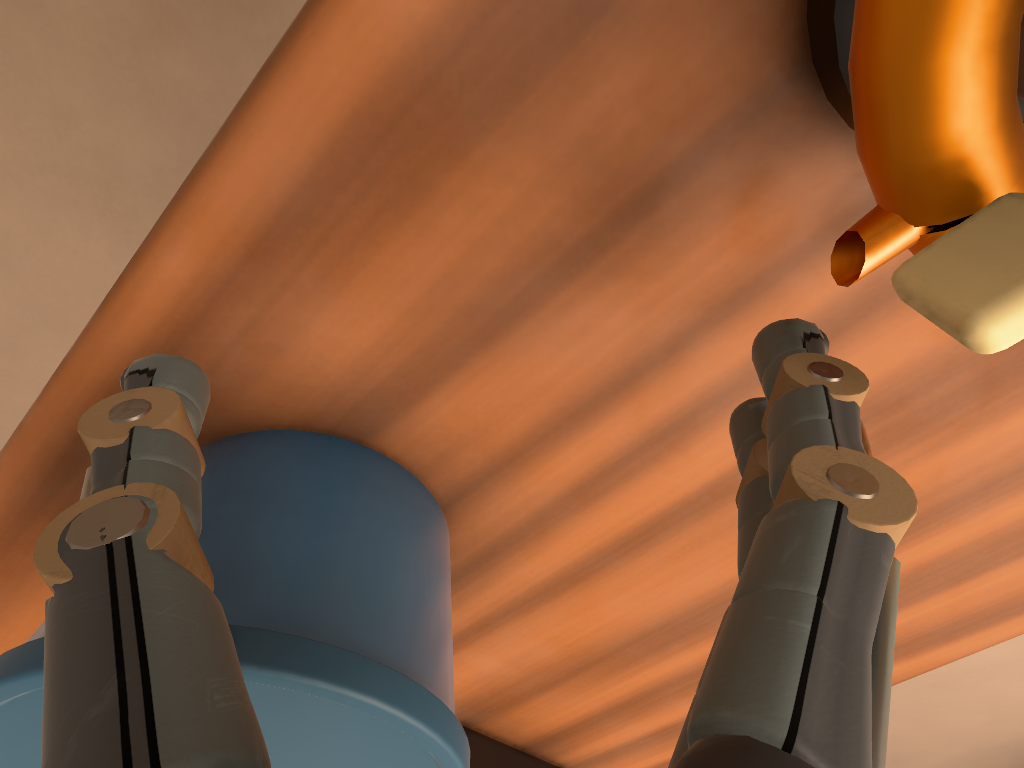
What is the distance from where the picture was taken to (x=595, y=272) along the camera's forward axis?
157 millimetres

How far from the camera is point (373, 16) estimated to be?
0.398ft

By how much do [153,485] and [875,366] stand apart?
19.7 centimetres

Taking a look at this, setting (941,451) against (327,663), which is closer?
(327,663)

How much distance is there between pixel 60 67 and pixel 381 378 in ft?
3.178

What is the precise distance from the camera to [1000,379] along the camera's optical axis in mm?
184

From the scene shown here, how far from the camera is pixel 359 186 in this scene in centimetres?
14.2

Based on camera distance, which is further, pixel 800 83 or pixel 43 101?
pixel 43 101

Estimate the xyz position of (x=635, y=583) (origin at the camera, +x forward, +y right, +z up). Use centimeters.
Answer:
(23.9, 5.3, -8.6)

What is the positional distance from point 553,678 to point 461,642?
0.187 ft

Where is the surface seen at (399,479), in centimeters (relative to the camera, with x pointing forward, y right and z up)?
(18.8, -3.8, -3.2)

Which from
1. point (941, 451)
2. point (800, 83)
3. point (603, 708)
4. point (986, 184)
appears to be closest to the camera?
point (986, 184)

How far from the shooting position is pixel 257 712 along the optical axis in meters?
0.125

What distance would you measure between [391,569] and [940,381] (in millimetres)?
185

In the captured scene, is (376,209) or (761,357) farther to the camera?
(376,209)

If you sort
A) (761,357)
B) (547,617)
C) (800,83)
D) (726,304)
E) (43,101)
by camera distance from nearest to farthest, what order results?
(761,357)
(800,83)
(726,304)
(547,617)
(43,101)

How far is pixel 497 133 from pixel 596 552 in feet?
0.535

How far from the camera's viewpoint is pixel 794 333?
10.6 centimetres

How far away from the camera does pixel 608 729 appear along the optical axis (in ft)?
1.033

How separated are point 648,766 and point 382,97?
1.279ft

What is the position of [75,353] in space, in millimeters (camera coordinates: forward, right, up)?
(170, -134, 9)

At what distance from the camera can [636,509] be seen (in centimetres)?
21.3

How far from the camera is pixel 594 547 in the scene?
0.225m
